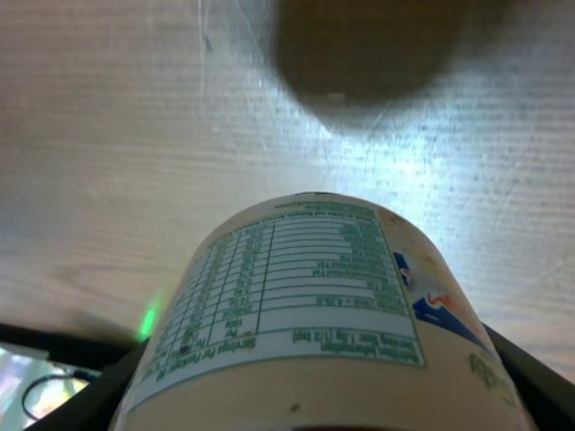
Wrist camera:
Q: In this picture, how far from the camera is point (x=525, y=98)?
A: 9.9 cm
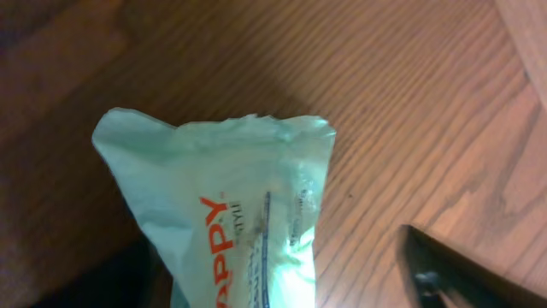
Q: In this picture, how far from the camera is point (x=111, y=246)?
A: 9.7 cm
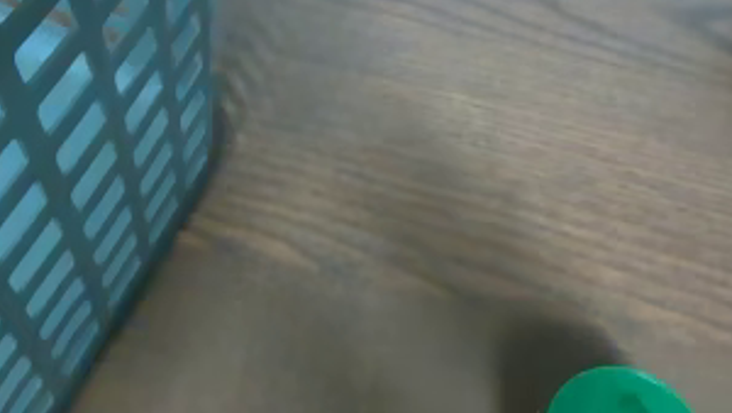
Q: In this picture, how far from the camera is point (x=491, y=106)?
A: 49.8 cm
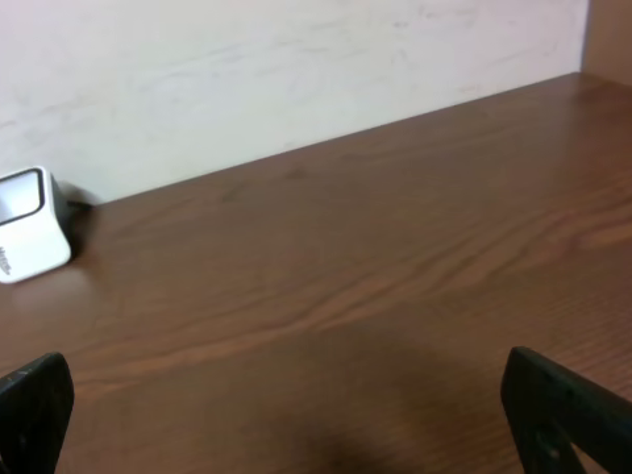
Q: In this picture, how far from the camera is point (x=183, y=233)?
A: 47.3 cm
